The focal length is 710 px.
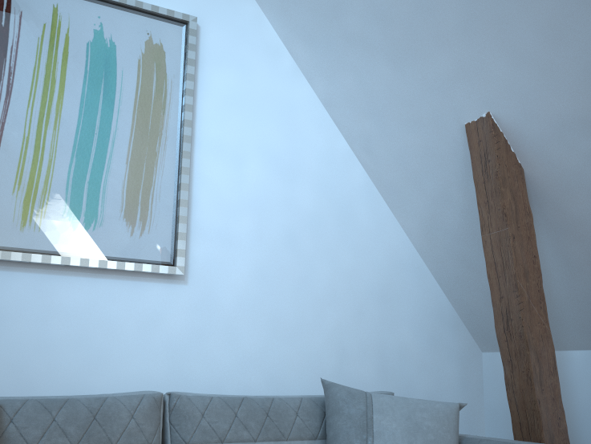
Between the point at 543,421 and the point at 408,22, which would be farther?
the point at 408,22

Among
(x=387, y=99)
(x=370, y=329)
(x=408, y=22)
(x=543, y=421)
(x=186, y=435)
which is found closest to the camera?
(x=186, y=435)

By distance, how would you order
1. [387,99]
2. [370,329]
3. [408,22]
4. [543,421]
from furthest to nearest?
[370,329], [387,99], [408,22], [543,421]

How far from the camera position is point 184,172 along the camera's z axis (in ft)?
10.1

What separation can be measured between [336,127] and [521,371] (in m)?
1.50

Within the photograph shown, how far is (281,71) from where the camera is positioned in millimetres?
3484

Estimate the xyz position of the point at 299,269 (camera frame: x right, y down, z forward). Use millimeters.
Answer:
(19, 222, 3343)

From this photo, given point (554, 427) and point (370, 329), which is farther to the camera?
point (370, 329)

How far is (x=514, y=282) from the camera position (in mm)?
2788

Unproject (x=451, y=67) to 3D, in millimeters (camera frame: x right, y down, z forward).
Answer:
(634, -624, 2869)

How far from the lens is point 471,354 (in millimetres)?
3781

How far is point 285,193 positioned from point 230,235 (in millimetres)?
359

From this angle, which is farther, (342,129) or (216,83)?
(342,129)

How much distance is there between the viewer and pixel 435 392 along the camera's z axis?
362 cm

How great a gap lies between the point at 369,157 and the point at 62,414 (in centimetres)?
200

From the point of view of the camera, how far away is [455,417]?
2.48 meters

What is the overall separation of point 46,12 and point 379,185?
68.7 inches

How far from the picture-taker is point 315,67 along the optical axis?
11.3 feet

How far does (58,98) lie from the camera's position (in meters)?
2.88

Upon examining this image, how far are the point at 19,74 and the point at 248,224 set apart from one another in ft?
3.74

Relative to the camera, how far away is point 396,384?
11.5 feet

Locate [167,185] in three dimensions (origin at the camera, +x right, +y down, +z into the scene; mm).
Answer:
(-545, -154, 3050)

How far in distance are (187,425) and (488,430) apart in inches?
79.1
